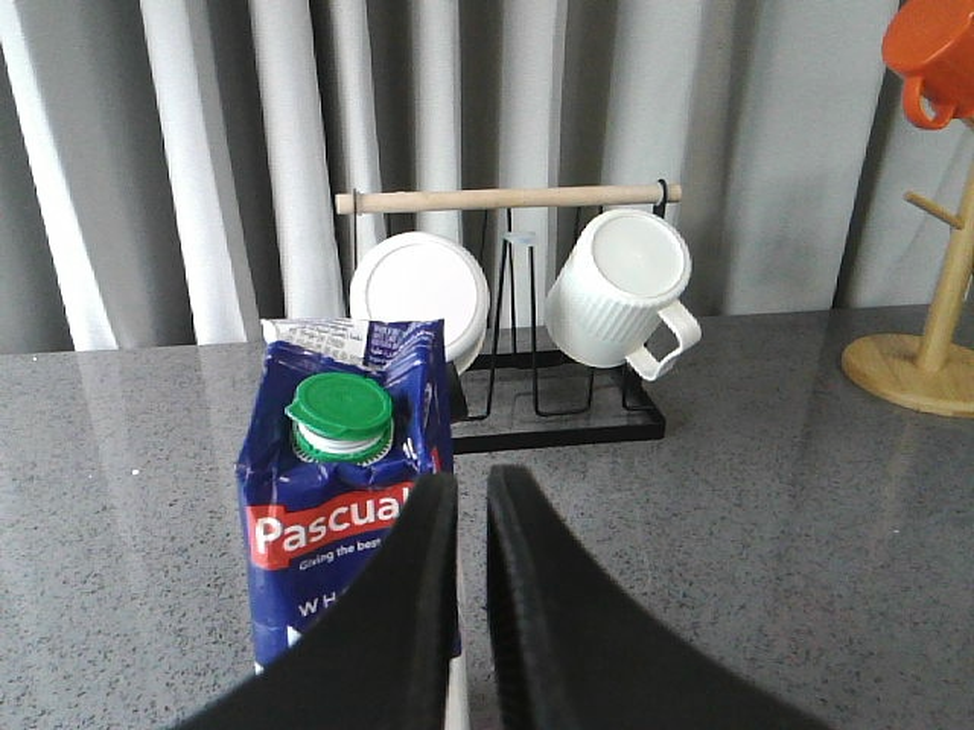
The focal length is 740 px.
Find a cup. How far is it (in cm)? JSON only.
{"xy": [620, 282], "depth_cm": 48.3}
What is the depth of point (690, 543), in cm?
46.0
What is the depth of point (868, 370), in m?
0.643
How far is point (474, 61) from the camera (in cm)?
65.1
